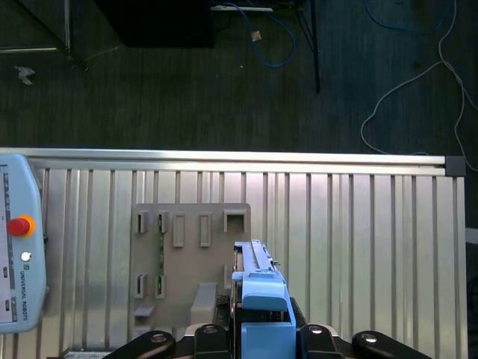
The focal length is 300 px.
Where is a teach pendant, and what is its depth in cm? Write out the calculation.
Location: (16, 255)
Edge pixels: (23, 155), (23, 331)
Size in the image = 331 - 155 = 176 px
Actual size ~ 28.9 cm
Distance = focal length * actual size / size in the image = 300 * 28.9 / 176 = 49.3 cm
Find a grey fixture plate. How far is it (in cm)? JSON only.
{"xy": [187, 262], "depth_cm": 51.9}
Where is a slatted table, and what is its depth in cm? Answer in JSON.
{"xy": [373, 247], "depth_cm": 54.2}
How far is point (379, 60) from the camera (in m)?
1.434
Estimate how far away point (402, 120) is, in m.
1.418
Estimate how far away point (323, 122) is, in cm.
140.4
